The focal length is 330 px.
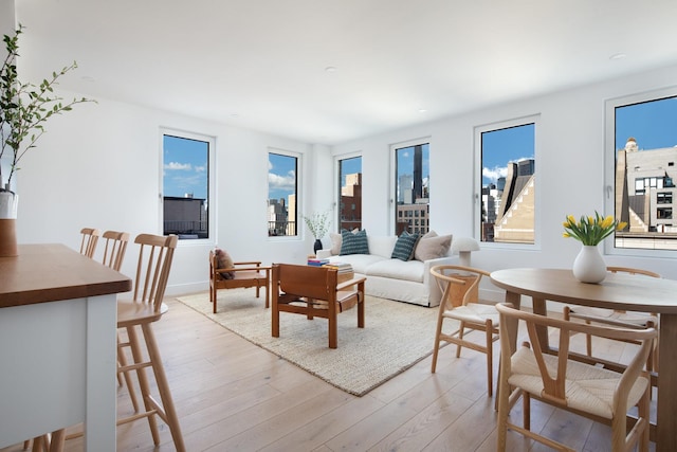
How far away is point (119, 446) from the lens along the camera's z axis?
155 cm

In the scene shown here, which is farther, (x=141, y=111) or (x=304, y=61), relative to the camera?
(x=141, y=111)

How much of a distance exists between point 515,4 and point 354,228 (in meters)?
4.53

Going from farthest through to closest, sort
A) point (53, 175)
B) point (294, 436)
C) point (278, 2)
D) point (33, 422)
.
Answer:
point (53, 175), point (278, 2), point (294, 436), point (33, 422)

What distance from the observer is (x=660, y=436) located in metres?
1.33

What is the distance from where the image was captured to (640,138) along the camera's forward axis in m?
3.56

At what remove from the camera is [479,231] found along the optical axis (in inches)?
185

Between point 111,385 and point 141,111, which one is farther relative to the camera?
point 141,111

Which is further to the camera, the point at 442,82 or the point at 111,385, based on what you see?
the point at 442,82

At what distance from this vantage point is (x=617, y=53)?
303 cm

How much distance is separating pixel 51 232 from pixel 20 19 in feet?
7.48

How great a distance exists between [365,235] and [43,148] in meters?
4.35

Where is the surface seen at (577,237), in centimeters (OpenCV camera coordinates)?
(135, 7, 189)

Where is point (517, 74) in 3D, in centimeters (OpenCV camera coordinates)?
(186, -157, 346)

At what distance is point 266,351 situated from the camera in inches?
106

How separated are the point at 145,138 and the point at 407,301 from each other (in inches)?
162

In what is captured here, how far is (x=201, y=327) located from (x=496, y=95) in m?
4.24

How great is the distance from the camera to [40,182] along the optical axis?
3771 millimetres

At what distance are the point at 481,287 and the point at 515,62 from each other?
9.06ft

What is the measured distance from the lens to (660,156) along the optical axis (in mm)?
3463

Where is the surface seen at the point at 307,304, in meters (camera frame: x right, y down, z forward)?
(-0.30, 0.75, 3.21)

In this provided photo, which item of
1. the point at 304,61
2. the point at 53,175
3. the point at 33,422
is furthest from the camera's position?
the point at 53,175

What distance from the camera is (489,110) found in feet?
14.9
